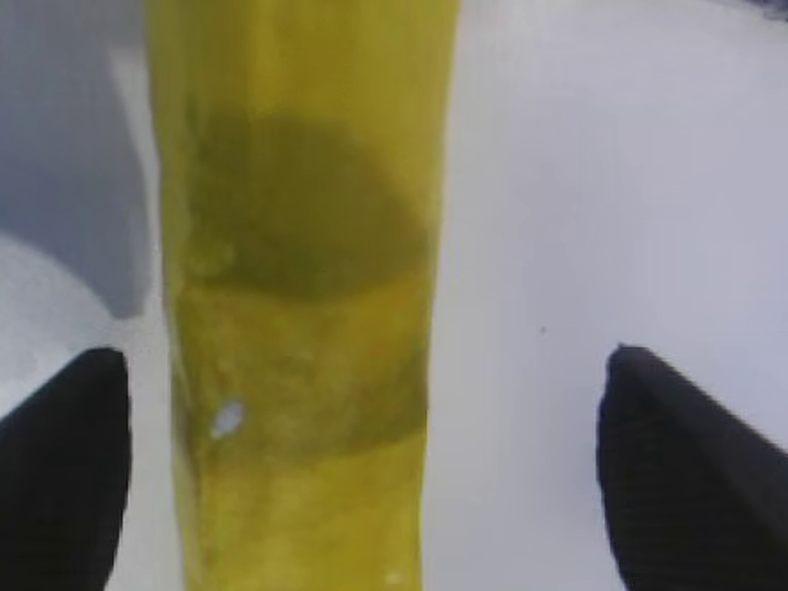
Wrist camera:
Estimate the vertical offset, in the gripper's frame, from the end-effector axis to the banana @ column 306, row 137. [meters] 0.043 m up
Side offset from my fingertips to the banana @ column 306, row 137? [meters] 0.007 m left
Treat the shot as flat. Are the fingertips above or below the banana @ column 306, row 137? below
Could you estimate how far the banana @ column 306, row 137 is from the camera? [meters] approximately 0.095 m
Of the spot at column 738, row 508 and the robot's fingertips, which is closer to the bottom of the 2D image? the spot at column 738, row 508
